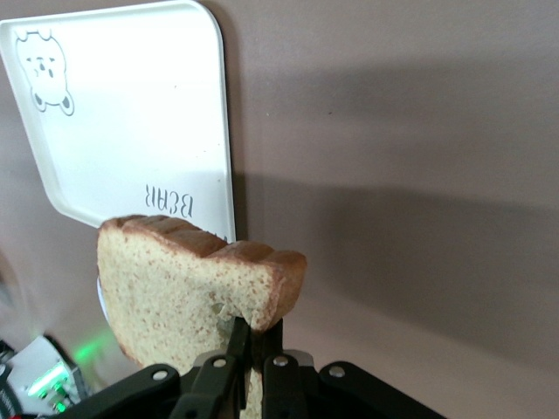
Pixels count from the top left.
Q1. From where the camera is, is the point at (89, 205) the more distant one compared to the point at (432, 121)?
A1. Yep.

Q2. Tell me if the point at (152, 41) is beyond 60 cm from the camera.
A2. Nope.

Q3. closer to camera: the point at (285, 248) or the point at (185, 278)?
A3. The point at (185, 278).

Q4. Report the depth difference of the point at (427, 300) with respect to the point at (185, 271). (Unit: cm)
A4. 9.7 cm.

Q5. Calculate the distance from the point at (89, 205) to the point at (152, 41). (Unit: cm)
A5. 28.3 cm.

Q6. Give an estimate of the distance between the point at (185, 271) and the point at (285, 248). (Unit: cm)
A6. 16.3 cm.

